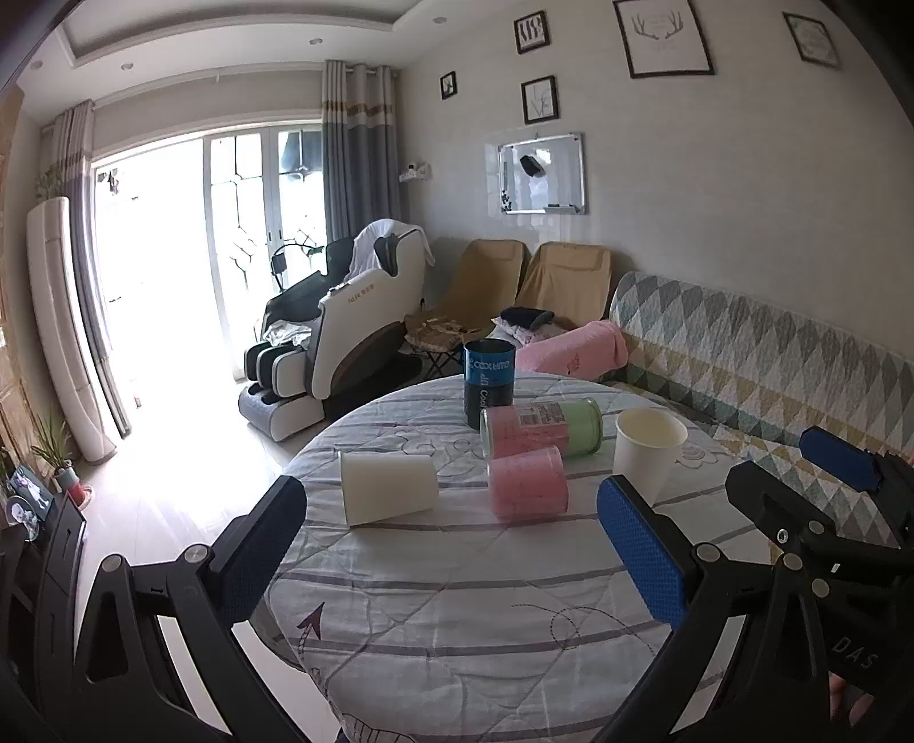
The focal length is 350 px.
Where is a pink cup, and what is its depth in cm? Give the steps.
Pixel: (528, 486)
Edges: (490, 494), (565, 478)
Apparent size = √((565 − 490)² + (494 − 478)²) = 77 px
True size ≈ 6.7 cm
Distance from the camera = focal length × true size / apparent size = 350 × 6.7 / 77 = 30.5 cm
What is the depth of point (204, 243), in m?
2.06
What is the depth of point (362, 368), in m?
1.93
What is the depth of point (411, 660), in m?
0.18
